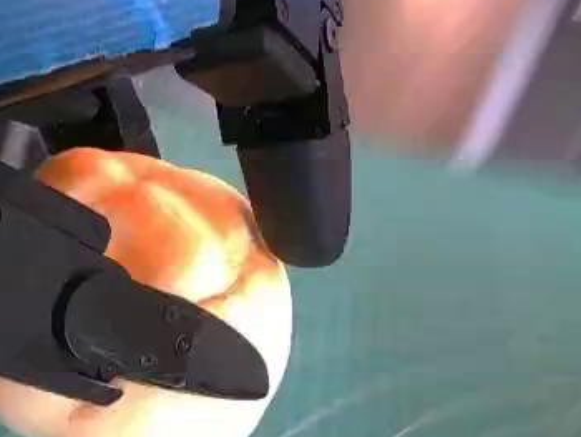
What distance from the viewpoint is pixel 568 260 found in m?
0.352

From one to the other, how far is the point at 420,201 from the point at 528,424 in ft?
0.437

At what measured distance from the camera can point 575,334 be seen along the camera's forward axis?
314 millimetres

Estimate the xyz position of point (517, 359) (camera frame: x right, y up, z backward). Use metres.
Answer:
(0.100, -0.062, -0.297)

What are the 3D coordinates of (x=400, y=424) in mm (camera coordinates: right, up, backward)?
(43, -81, -261)

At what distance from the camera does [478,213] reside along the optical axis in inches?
14.44

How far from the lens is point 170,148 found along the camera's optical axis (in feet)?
1.161

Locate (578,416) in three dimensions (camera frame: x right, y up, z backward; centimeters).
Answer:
(11.9, -8.2, -28.0)

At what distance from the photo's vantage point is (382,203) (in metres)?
0.358

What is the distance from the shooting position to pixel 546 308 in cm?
32.3

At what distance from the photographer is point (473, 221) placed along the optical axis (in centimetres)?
36.1

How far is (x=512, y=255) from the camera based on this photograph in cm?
34.7

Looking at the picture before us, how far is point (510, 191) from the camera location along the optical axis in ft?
1.267
